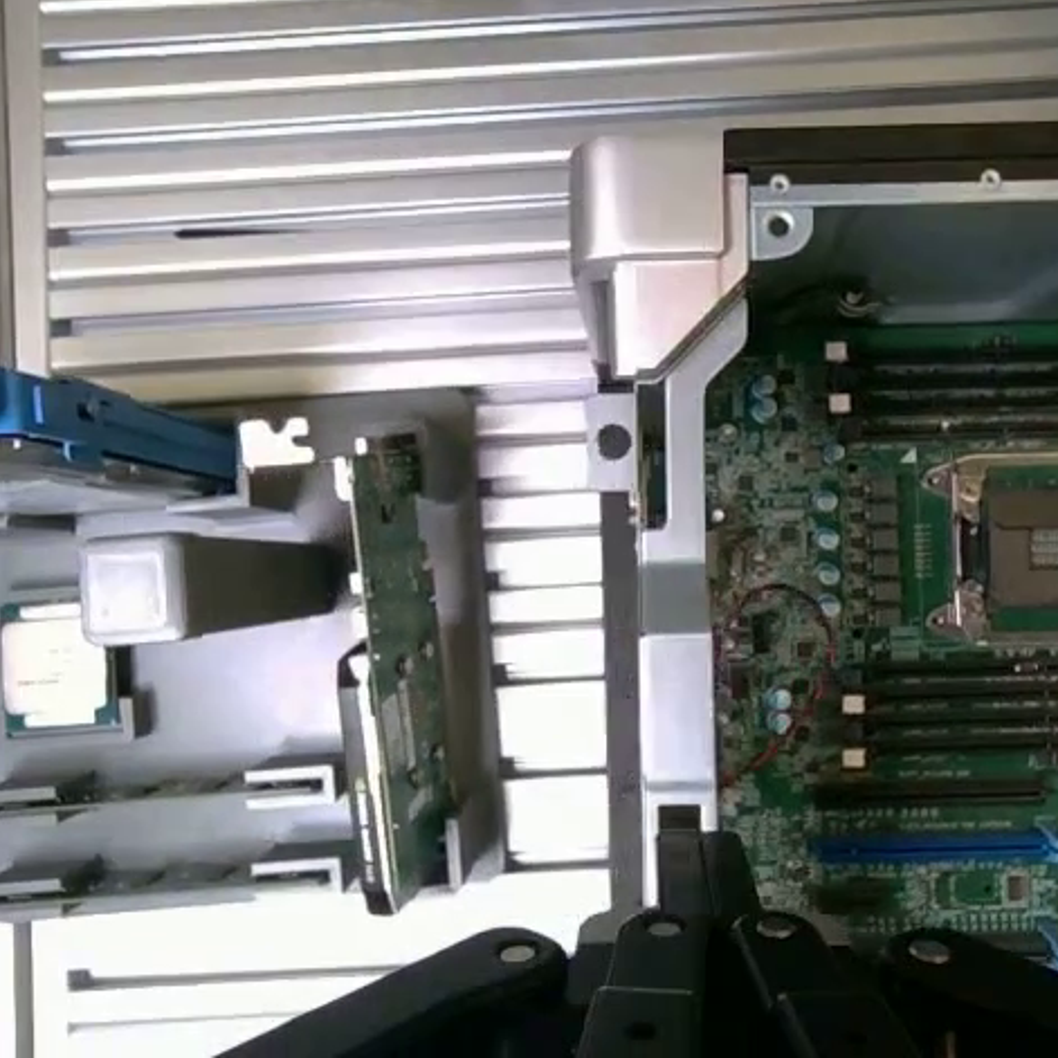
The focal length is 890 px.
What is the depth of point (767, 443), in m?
0.358
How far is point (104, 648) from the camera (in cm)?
35.5
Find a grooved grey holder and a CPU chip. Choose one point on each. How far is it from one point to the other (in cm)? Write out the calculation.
Grooved grey holder: at (149, 796), depth ≈ 35.7 cm
CPU chip: at (61, 666), depth ≈ 35.4 cm
Difference in the image plane ≈ 6.3 cm
Depth difference = 35.7 − 35.4 = 0.3 cm
Straight-line distance = √(difference in the image plane² + depth difference²) = √(6.3² + 0.3²) = 6.3 cm
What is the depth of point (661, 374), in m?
0.221
